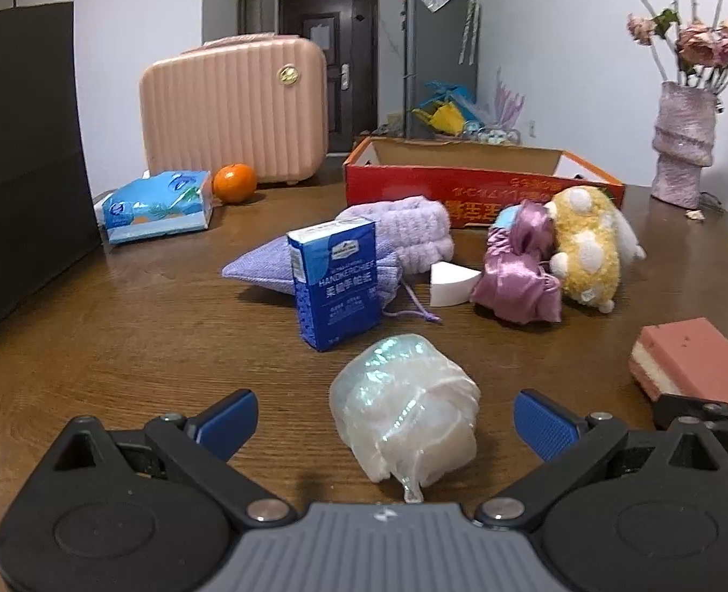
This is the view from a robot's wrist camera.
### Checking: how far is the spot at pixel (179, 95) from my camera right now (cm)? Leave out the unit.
52.2

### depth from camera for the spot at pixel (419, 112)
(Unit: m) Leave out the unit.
2.702

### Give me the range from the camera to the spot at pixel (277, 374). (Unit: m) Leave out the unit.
0.238

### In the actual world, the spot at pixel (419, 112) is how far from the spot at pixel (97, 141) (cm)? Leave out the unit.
250.4

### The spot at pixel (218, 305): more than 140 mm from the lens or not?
yes

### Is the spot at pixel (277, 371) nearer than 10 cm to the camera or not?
no

